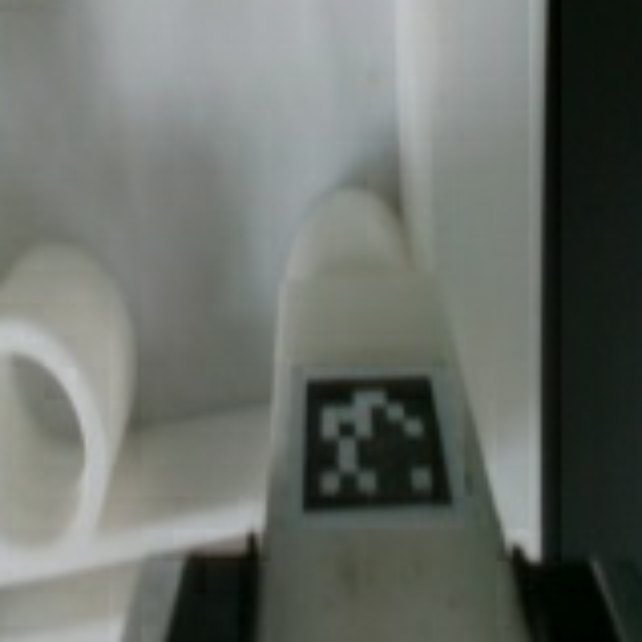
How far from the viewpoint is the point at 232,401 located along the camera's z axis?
15.9 centimetres

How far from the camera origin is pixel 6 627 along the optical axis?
0.14 meters

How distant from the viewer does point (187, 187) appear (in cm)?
14.7

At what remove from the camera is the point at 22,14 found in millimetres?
137

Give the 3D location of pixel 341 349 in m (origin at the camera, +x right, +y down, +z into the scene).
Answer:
(0.003, 0.002, 0.095)

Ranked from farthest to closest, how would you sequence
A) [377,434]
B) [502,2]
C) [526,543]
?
[526,543], [502,2], [377,434]

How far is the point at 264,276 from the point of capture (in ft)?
0.50

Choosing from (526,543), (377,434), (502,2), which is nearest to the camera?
(377,434)

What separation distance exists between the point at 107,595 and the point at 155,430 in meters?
0.03

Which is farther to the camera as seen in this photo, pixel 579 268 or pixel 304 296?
pixel 579 268

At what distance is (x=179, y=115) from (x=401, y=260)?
53 millimetres

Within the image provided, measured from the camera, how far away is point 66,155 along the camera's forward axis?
0.14 meters

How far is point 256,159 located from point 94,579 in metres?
0.06

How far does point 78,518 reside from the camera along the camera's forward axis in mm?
136

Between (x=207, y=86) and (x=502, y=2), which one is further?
(x=207, y=86)

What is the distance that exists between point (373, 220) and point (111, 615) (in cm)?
7.5

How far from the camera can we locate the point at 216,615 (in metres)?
0.07

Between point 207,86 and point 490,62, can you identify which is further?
point 207,86

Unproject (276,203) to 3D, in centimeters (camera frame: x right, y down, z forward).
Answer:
(-1.0, -1.5, 14.8)

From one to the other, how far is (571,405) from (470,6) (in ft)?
0.25

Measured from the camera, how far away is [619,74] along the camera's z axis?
0.14 metres

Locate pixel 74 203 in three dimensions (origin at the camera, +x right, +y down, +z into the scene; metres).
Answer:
(-0.056, -0.015, 0.147)

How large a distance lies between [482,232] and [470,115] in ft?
0.04
